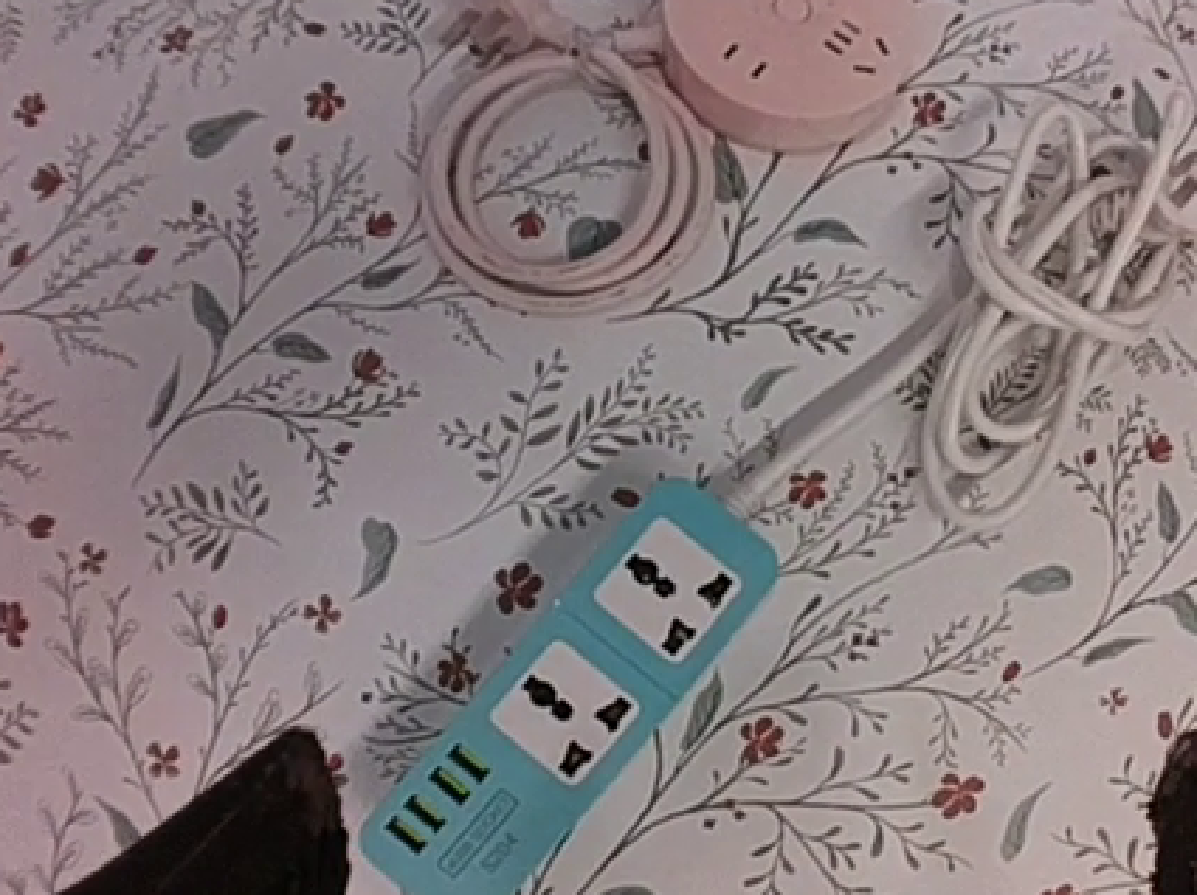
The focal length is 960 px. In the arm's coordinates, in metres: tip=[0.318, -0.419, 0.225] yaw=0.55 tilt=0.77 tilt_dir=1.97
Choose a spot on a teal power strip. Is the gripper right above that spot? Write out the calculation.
Teal power strip: at (578, 705)
Where the gripper would land: (649, 688)
Gap right in the picture ≈ -0.021 m
Gap up in the picture ≈ -0.006 m
Picture right, in the arm's axes = (cos(yaw), sin(yaw)) = (cos(0.55), sin(0.55)) = (0.853, 0.523)
Picture up, in the arm's axes = (-sin(yaw), cos(yaw)) = (-0.523, 0.853)
Move = gap right × picture right + gap up × picture up = -0.021 × (0.853, 0.523) + (-0.006) × (-0.523, 0.853) = (-0.015, -0.016) m
Goal = tip + move = (0.318, -0.419) + (-0.015, -0.016) = (0.303, -0.435) m
Distance to move = √((-0.015)² + (-0.016)²) = 0.022 m
Lined up (within 0.02 m)? 0.022 ≥ 0.02, so no
